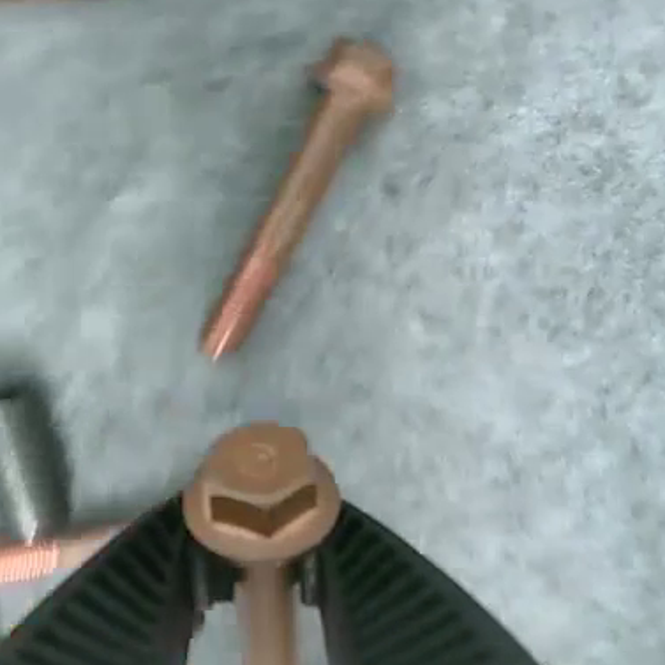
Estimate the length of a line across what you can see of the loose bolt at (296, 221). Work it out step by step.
True span ≈ 6.8 cm
Opposite edges: (249, 332), (372, 43)
Span in pixels = √((372 − 249)² + (332 − 43)²) = 314 px
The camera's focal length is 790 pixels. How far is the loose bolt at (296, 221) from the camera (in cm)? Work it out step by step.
Depth = focal length × true span / span in pixels = 790 × 6.8 / 314 = 17.1 cm
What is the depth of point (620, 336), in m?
0.193
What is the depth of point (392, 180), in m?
0.180
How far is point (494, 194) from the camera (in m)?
0.181
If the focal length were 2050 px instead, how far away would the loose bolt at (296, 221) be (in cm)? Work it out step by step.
Depth = focal length × true span / span in pixels = 2050 × 6.8 / 314 = 44.4 cm
